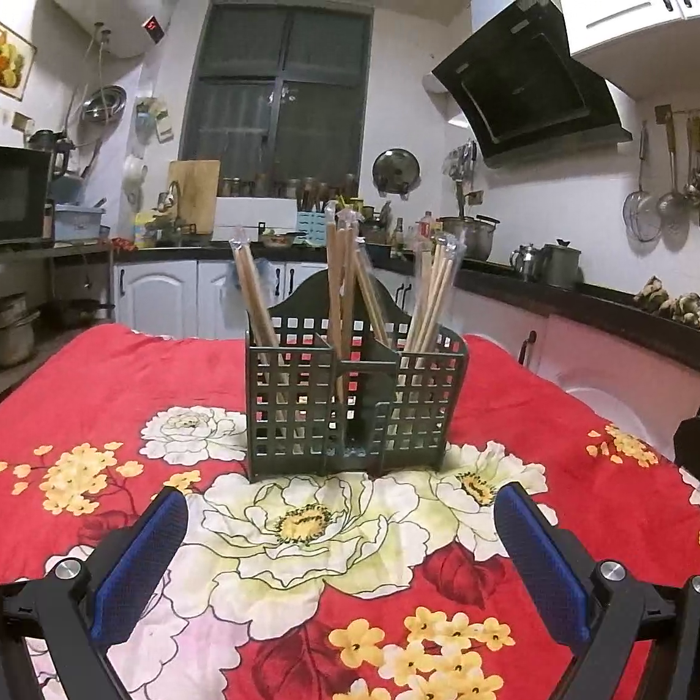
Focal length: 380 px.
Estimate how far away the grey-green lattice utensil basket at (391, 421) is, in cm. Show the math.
Actual span ≈ 14.9 cm
Opposite edges: (355, 300), (358, 470)
Apparent span = sqrt((358 - 355)^2 + (470 - 300)^2) = 170 px
Depth = focal length * actual span / apparent span = 380 * 14.9 / 170 = 33.3 cm
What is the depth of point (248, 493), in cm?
26.4
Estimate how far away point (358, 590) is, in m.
0.19
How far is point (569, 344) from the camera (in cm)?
55.8
